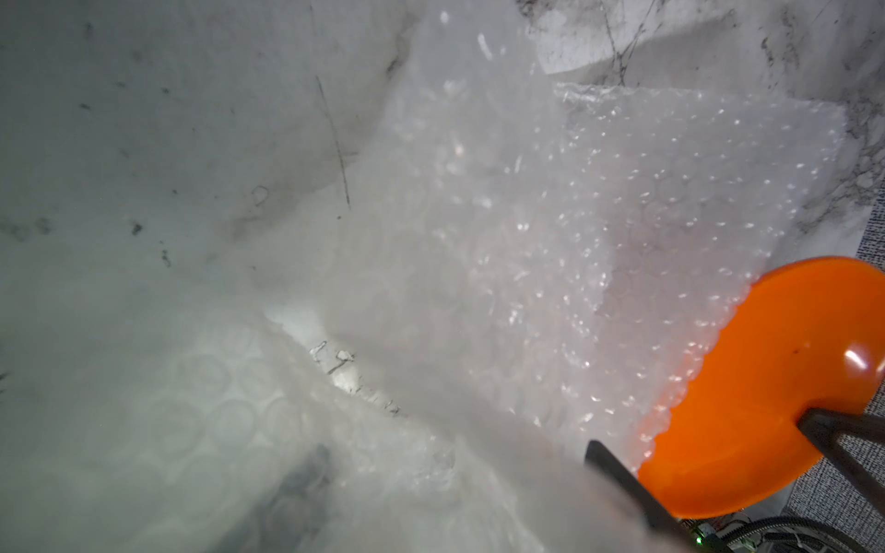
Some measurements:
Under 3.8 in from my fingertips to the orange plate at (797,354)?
Nope
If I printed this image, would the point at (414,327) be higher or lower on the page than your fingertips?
Higher
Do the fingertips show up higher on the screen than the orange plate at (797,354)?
Nope
